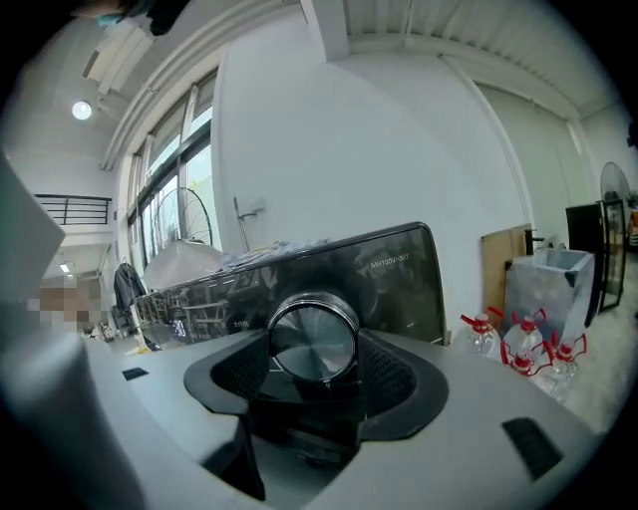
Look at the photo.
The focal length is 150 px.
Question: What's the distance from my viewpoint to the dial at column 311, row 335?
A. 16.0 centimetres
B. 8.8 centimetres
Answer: B

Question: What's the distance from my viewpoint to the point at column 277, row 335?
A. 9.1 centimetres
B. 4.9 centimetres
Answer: A

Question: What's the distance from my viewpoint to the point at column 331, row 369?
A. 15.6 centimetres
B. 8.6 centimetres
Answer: B

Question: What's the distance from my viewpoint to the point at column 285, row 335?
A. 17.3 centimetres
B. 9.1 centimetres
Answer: B

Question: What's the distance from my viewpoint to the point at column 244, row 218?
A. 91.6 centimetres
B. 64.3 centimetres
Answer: A

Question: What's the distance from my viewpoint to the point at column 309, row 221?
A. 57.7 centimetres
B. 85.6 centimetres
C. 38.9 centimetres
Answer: B

